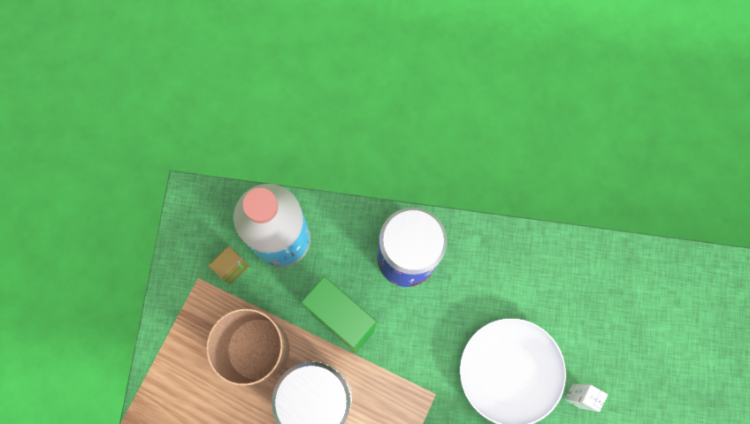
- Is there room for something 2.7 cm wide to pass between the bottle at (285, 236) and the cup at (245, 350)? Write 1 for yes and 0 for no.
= 1
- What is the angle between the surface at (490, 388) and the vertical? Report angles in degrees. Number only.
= 89
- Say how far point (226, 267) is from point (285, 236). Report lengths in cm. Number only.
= 10.4
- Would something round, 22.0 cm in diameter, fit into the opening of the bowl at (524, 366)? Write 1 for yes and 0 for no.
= 0
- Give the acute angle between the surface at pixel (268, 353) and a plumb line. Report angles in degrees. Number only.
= 90
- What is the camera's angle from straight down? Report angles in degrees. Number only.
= 12
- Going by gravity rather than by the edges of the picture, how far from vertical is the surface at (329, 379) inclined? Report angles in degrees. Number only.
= 90
